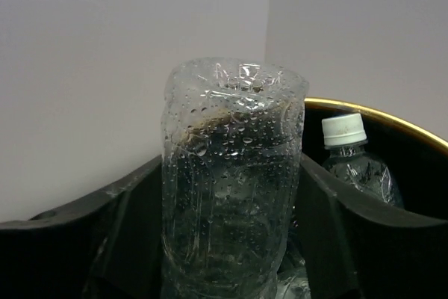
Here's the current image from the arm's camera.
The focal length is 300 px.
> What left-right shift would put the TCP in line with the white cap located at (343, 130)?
The sideways correction needed to align the end effector with the white cap located at (343, 130) is 8.1 centimetres right.
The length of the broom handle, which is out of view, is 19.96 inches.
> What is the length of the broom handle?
19.96 inches
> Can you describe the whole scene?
A clear plastic item covered in droplets is in front of the camera, between the dark gripper fingers. Behind it is a dark round container with a gold-coloured rim, holding a clear plastic bottle. The background is a plain grey surface.
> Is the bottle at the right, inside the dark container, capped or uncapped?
It is capped.
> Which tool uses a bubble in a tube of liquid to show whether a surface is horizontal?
A spirit level
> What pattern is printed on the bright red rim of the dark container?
The container's rim is gold-coloured rather than red, and no printed pattern can be seen on it.
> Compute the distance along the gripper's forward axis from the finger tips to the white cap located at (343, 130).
Ignoring sideways offset, the white cap located at (343, 130) is ahead of the fingertips along the approach axis by 5.2 centimetres.
